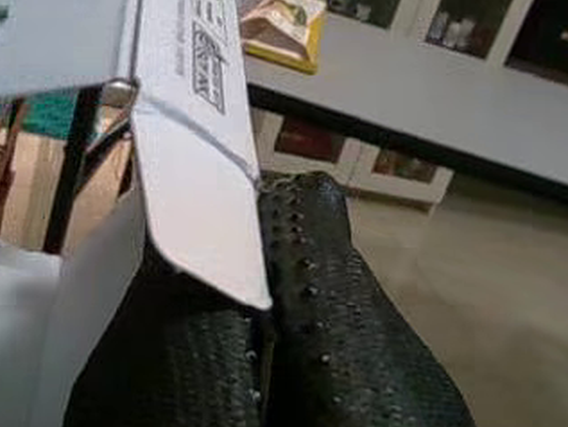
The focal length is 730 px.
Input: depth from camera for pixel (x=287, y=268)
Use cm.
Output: about 7.3 cm
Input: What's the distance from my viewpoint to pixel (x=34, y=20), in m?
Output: about 0.085 m
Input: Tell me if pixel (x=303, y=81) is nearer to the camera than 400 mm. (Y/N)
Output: N
